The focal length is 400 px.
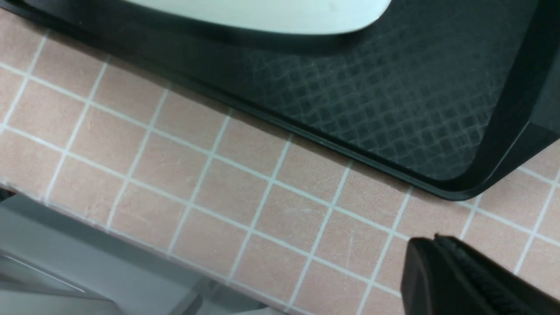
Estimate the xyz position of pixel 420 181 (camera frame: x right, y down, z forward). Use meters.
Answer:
(0.097, 0.013, 0.292)

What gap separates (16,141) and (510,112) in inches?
14.26

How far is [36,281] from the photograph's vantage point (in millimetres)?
500

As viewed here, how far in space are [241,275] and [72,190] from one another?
14.2cm

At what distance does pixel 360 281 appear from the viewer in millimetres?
303

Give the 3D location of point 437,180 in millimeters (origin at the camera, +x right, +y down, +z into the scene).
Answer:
(112, 12, 299)

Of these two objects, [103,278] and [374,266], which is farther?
[103,278]

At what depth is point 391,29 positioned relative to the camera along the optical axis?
299mm

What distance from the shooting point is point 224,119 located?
30.0 cm

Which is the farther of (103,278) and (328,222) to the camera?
(103,278)

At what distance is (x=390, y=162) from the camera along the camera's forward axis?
299mm

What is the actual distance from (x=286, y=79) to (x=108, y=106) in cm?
13.4

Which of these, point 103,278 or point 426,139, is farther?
point 103,278

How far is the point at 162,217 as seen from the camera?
299 millimetres

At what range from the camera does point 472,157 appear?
0.30 m

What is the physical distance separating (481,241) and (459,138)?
8.1 centimetres

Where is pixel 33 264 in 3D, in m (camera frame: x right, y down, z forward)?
(-0.334, 0.131, 0.523)

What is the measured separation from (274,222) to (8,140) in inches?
8.16

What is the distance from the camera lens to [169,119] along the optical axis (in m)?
0.30

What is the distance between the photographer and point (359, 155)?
11.47 inches

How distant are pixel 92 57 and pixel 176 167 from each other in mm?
103
